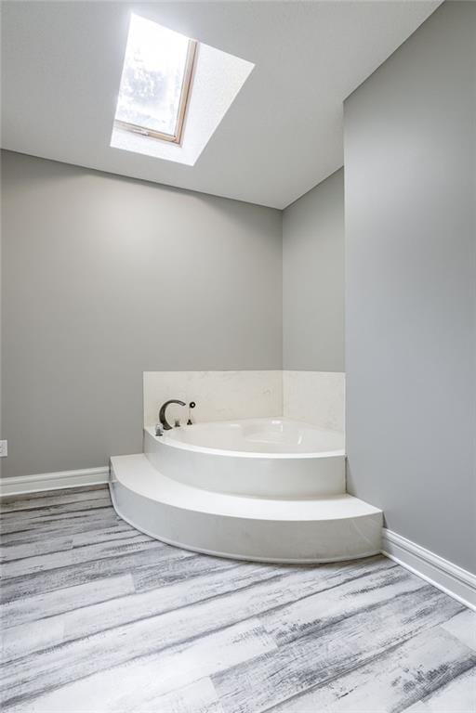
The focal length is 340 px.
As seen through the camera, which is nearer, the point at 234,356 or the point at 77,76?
the point at 77,76

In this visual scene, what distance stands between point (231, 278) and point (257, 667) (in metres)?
2.81

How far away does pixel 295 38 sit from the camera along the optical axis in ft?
5.47

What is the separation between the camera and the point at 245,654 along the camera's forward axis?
114 centimetres

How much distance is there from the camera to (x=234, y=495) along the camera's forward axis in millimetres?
1965

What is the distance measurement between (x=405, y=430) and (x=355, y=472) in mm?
448

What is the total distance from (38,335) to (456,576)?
2900mm

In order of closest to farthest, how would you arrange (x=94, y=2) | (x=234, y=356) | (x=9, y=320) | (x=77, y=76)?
(x=94, y=2)
(x=77, y=76)
(x=9, y=320)
(x=234, y=356)

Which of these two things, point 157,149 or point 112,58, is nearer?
point 112,58

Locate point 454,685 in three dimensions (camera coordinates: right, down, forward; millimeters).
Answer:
(656, 999, 1032)

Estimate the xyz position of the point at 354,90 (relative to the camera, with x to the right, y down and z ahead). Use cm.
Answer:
(68, -154, 197)

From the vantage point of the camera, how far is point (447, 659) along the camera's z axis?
112cm

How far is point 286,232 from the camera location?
11.4 feet

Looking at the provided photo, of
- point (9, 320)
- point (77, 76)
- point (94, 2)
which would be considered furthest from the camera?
point (9, 320)

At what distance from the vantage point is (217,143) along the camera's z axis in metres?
2.43

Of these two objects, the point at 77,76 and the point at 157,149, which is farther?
the point at 157,149

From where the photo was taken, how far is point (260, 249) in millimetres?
3428

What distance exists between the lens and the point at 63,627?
1.27m

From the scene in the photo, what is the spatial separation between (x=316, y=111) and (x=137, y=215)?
5.26ft

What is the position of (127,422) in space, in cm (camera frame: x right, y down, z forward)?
(-92, 56, 285)

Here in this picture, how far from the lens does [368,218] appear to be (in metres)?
1.89

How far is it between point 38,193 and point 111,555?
2.58 m

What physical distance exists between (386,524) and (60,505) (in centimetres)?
205
